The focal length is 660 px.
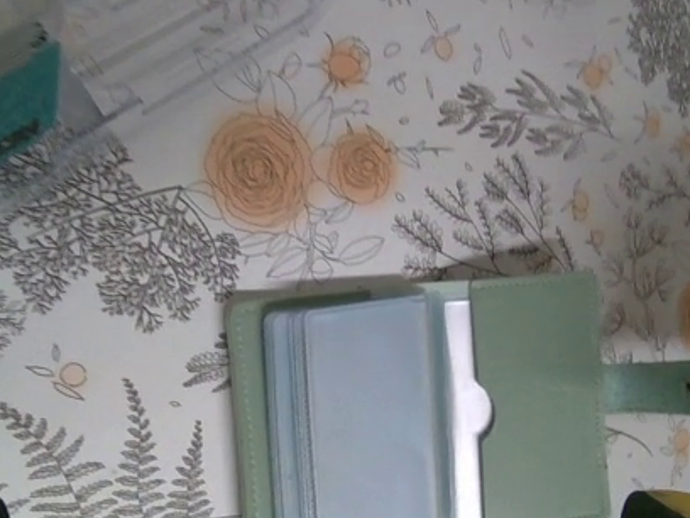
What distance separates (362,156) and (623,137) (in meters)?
0.152

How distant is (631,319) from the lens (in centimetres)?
32.9

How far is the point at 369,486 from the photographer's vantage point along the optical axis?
237 millimetres

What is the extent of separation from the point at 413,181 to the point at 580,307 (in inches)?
3.48

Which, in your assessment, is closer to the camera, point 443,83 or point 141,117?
point 141,117

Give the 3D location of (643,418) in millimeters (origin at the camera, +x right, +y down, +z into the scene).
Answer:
(147, 79, 332)

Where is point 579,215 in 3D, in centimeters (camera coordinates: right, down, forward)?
(10.7, -2.0, 31.2)

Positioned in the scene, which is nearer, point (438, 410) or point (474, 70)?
point (438, 410)

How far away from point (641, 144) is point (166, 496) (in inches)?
10.87

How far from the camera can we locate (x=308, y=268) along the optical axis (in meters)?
0.236

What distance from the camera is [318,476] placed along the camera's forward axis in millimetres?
229

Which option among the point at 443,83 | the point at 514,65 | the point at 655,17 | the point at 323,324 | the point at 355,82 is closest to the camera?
the point at 323,324

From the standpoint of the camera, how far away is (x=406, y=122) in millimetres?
262

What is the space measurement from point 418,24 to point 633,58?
0.132 meters

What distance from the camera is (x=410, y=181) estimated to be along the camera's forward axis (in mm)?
261

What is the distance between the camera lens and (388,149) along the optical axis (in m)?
0.256

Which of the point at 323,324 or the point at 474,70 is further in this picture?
the point at 474,70

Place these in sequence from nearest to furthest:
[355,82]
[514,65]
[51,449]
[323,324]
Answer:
[51,449], [323,324], [355,82], [514,65]

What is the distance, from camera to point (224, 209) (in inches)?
8.67

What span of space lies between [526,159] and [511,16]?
0.204 feet

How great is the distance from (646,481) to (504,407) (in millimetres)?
124

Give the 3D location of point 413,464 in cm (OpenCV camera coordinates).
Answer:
(2.5, 7.7, 24.6)

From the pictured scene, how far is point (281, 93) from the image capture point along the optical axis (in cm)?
23.3
